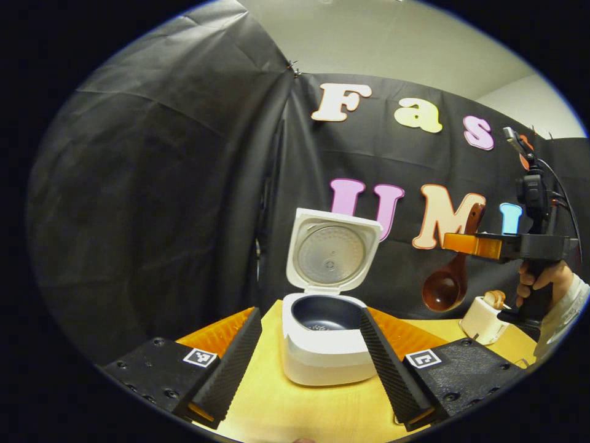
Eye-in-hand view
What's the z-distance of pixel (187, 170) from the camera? 39.8 cm, roughly.
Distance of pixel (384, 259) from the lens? Approximately 72.6 cm.
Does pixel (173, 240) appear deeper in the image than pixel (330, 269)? Nope.
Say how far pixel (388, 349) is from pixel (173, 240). It's about 46.5 cm.
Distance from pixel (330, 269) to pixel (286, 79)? Roughly 107.5 cm in a straight line.
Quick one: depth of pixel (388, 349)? Its depth is about 7.6 cm.
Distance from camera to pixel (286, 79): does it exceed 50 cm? Yep.
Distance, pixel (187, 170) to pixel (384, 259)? 76.4 cm or so.
